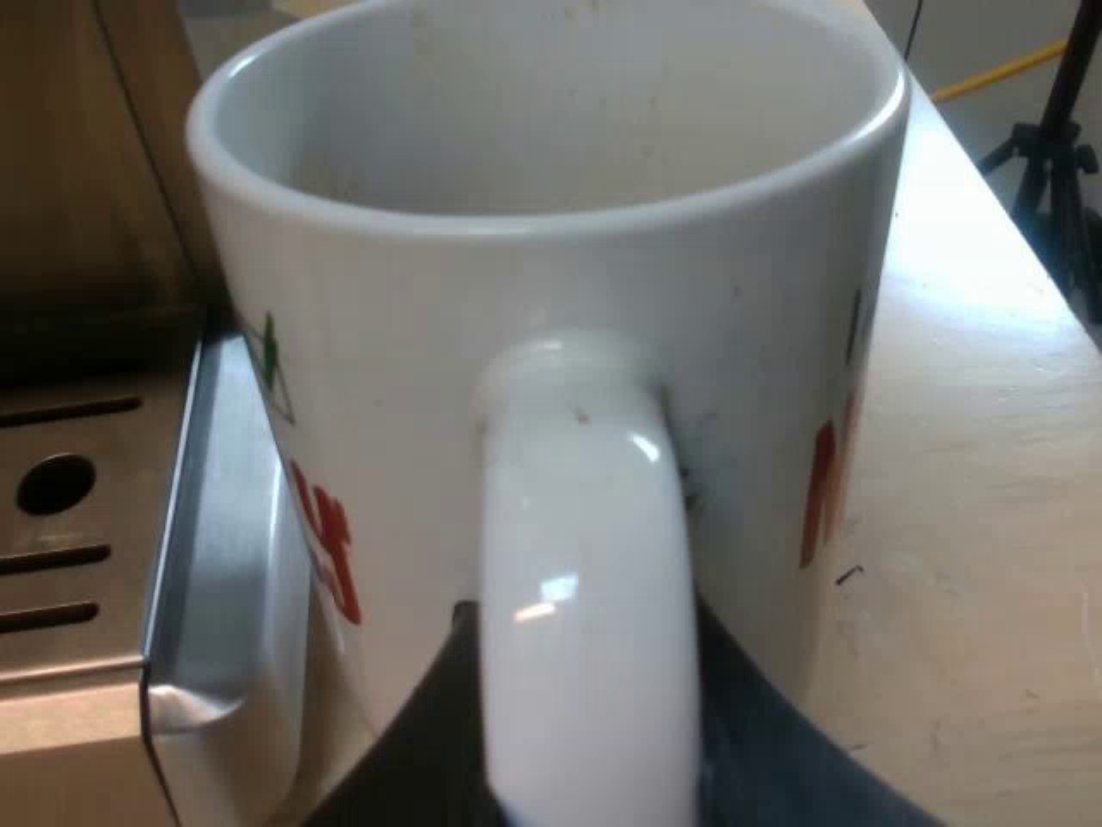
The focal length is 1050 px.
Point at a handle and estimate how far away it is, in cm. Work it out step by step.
Position in the image: (586, 569)
Opposite edges: (479, 583), (691, 583)
Apparent size = 691 - 479 = 212 px
Real size ≈ 1.8 cm
Distance from the camera = focal length * real size / apparent size = 1050 * 1.8 / 212 = 8.9 cm
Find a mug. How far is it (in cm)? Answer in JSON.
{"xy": [551, 224], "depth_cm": 10.1}
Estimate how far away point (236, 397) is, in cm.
29.1
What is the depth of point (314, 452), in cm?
12.9
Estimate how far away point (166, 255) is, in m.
0.289
